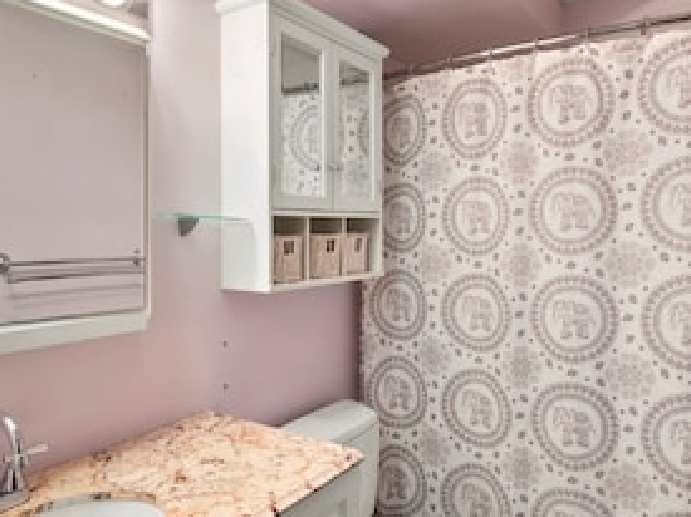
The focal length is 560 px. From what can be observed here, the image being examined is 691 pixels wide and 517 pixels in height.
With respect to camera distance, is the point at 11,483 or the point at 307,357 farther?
the point at 307,357

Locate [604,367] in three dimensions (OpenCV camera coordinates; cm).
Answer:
(76, 31, 176)

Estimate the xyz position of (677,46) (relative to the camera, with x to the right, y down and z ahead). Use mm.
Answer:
(920, -605, 1590)

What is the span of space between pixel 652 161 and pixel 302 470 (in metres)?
1.27

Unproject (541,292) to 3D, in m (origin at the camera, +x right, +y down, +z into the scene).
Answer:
(0.61, 0.09, 1.84)

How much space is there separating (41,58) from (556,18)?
205 cm

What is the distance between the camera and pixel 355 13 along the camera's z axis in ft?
6.45

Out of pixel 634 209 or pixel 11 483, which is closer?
pixel 11 483

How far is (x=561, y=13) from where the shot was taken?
243 cm

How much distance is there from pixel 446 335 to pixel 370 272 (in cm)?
34

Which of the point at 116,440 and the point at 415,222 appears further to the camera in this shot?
the point at 415,222

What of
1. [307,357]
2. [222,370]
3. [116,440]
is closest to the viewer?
[116,440]

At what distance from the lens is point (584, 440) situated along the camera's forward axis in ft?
5.93

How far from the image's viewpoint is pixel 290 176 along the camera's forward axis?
1.61m

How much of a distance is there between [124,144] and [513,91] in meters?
1.25

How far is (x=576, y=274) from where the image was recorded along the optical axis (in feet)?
5.85

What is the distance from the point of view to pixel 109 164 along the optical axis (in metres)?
1.27

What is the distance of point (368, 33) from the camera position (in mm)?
2151

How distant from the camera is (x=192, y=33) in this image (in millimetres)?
1482

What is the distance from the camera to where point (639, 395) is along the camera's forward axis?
5.61 feet

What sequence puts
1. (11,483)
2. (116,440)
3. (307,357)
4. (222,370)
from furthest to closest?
1. (307,357)
2. (222,370)
3. (116,440)
4. (11,483)

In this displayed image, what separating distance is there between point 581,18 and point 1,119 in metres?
2.28

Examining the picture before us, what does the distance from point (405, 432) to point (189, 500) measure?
3.72 feet
